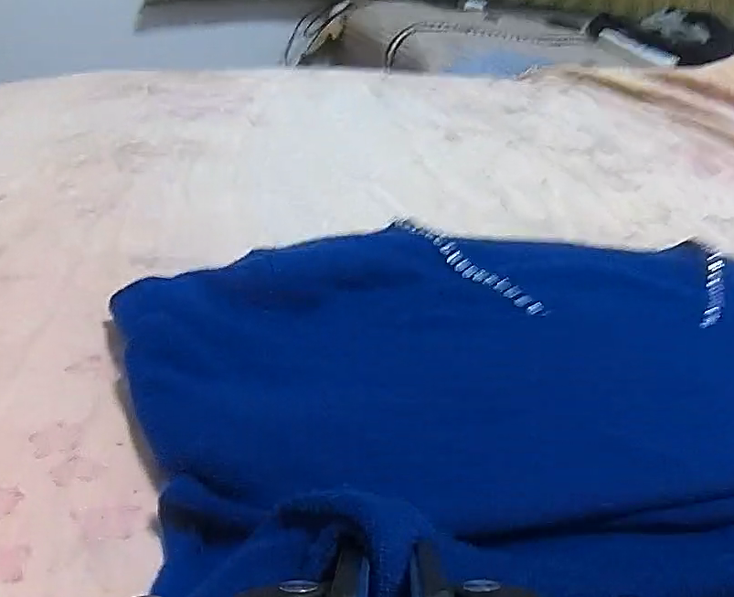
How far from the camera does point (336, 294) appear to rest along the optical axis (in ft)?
1.041

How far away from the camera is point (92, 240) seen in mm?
360

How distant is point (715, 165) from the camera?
574mm

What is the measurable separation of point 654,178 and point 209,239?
14.04 inches

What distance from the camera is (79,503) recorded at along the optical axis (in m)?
0.213

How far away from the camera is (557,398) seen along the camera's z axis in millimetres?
267

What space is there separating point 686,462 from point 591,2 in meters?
1.635

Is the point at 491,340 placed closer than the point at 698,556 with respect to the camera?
No

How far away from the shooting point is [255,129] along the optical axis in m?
0.521

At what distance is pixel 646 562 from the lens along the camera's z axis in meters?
0.206

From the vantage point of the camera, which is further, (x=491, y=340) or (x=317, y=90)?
(x=317, y=90)

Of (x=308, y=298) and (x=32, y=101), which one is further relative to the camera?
(x=32, y=101)

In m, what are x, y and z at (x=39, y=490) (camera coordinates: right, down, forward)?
(-0.117, 0.065, 0.215)

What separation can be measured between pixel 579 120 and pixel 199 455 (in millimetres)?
544

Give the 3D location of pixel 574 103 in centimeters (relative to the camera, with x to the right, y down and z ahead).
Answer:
(21.8, -21.3, 68.5)

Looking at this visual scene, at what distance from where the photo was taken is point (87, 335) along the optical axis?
29.0 centimetres

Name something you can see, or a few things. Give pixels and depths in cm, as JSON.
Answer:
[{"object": "blue knitted sweater", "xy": [532, 403], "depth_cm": 26.2}]

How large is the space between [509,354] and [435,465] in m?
0.082
